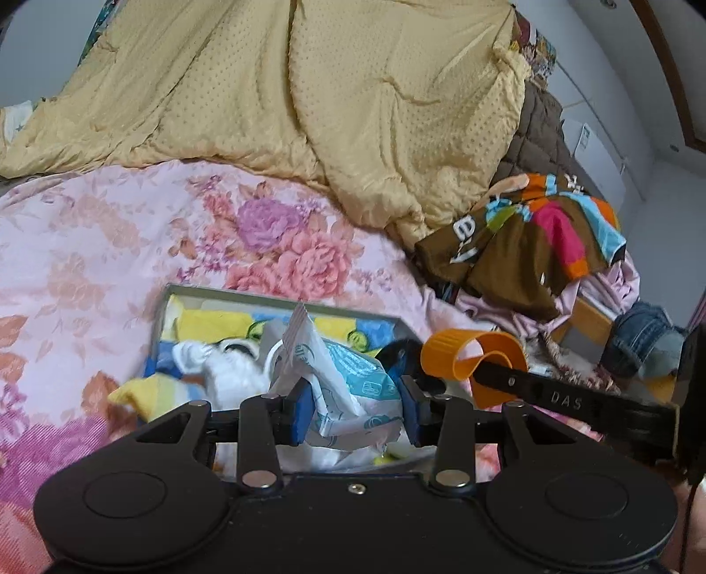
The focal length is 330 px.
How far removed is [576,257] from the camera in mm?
556

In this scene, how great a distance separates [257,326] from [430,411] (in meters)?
0.331

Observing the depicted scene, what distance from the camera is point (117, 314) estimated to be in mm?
261

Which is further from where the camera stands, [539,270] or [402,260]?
[402,260]

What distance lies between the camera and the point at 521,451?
0.218 feet

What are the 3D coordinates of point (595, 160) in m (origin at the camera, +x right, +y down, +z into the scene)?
(1.296, -0.787, 1.320)

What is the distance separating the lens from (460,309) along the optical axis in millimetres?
633

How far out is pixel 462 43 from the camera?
0.839 m

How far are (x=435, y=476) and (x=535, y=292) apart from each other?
1.950 ft

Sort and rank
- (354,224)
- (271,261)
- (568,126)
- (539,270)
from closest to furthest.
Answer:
(271,261) → (539,270) → (354,224) → (568,126)

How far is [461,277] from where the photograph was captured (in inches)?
25.96

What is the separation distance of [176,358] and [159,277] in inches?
7.21

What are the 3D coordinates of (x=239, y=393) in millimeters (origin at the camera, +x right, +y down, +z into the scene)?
(-81, 60, 210)

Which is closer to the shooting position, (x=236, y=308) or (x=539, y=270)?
(x=236, y=308)

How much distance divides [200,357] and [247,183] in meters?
0.445

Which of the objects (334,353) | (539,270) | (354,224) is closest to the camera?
(334,353)

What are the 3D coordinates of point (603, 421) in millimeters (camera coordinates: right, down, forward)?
(133, 63, 133)

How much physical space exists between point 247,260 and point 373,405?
16.59 inches

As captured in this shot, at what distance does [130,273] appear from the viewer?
320mm

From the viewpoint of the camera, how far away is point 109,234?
322 mm

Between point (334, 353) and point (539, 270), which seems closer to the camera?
point (334, 353)

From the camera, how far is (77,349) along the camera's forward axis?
18.8 centimetres

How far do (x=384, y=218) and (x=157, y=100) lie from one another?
0.569 m
